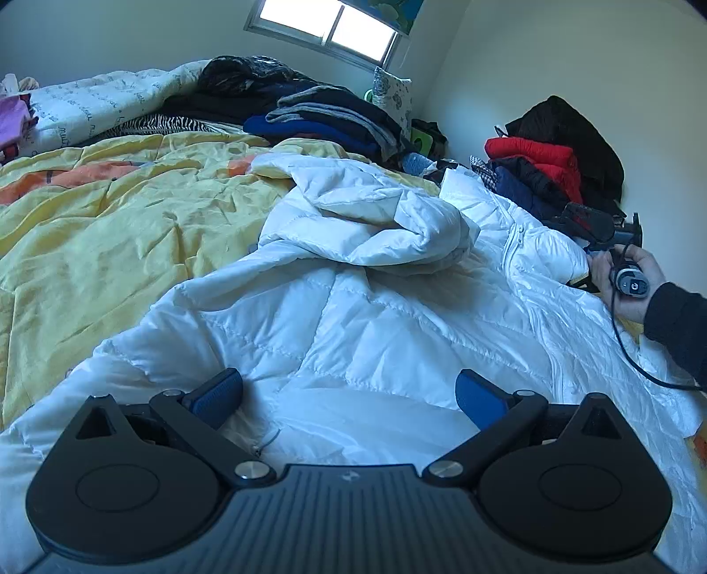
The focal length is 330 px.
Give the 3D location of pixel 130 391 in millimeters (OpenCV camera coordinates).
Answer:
(-79, 36, 97)

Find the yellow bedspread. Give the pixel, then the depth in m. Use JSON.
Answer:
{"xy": [110, 230], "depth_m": 0.189}

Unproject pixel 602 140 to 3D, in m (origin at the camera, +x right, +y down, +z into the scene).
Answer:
(1.398, -0.843, 1.275)

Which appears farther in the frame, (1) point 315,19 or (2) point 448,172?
(1) point 315,19

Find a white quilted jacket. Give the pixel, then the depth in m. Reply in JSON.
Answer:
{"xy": [397, 309], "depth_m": 0.205}

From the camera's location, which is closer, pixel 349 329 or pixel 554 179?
pixel 349 329

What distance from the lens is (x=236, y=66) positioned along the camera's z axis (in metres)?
0.65

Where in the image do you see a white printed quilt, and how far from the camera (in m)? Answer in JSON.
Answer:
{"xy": [97, 102], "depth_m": 0.431}

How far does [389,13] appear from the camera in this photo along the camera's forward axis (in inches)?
66.57

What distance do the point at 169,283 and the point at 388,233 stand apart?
0.13m

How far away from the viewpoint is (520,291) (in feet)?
1.09

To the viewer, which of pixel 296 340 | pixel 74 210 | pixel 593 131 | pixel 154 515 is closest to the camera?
pixel 154 515

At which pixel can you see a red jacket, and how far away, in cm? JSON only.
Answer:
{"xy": [539, 155], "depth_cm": 132.5}

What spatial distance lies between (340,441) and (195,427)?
2.50 inches

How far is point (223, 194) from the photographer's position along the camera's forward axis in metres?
0.28

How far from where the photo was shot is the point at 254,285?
17.7 cm

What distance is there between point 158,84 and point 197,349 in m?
0.74

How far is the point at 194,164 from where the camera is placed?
375 millimetres

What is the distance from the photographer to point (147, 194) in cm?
25.2

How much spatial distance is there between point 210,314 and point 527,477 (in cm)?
14.5

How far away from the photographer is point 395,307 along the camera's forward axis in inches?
8.17
